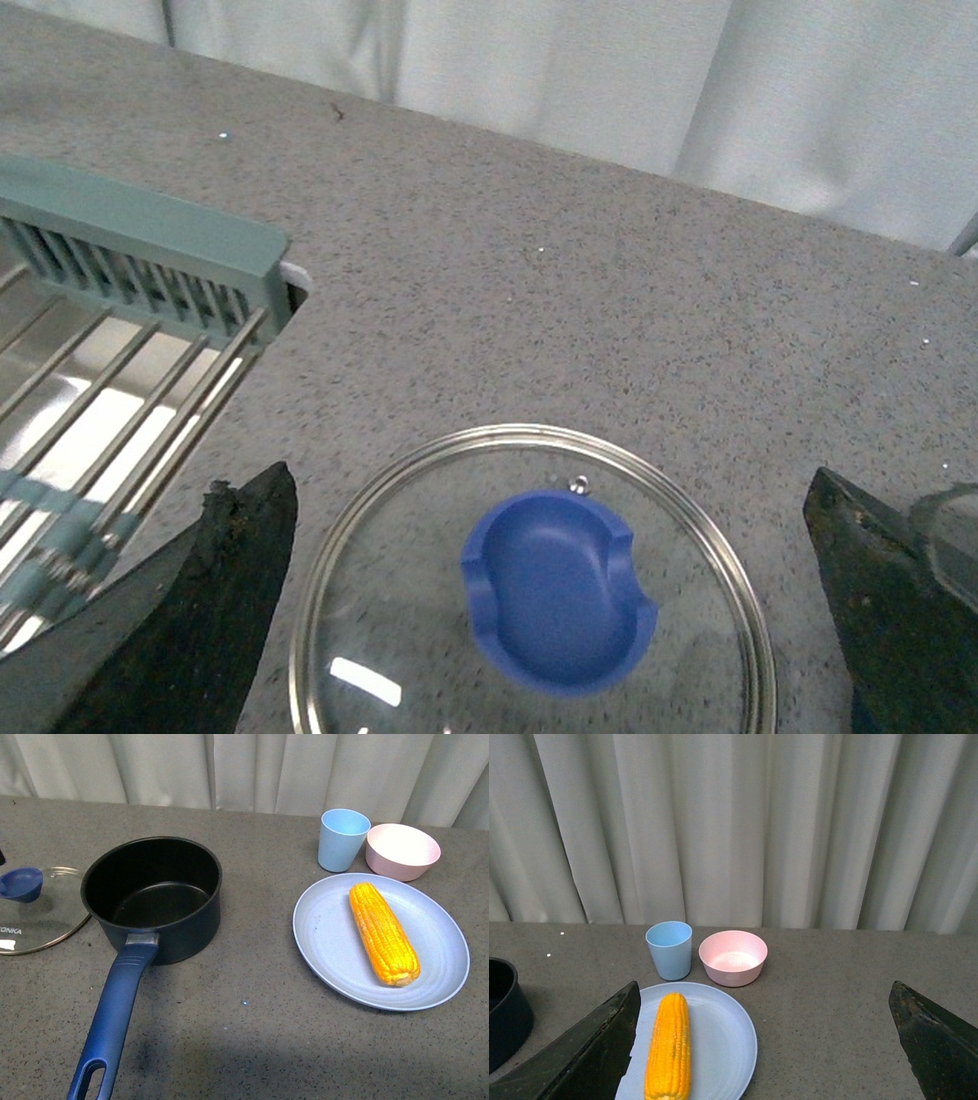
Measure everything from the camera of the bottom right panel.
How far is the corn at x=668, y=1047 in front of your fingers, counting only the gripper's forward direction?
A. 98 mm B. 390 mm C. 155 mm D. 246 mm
C.
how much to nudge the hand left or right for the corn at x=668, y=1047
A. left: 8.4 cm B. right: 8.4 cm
A.
